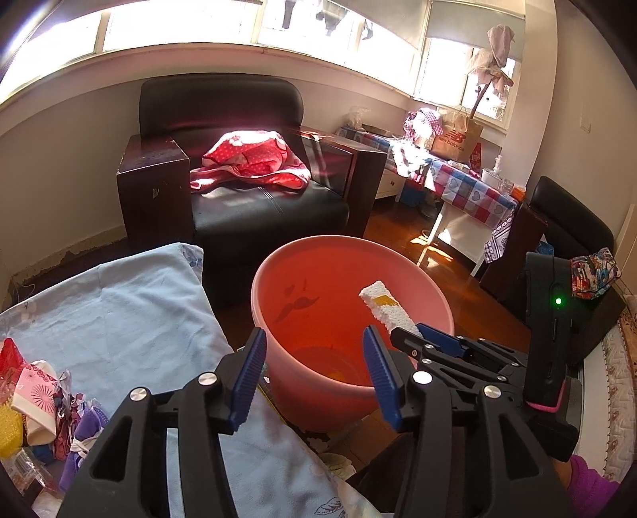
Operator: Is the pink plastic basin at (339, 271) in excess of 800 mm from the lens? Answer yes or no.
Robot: No
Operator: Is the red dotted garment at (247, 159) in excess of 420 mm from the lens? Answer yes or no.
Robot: Yes
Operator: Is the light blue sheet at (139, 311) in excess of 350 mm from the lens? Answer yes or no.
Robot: No
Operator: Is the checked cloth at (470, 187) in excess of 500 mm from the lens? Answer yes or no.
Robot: Yes
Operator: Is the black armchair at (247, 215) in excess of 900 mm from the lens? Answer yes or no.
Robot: No
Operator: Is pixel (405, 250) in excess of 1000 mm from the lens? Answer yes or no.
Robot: Yes
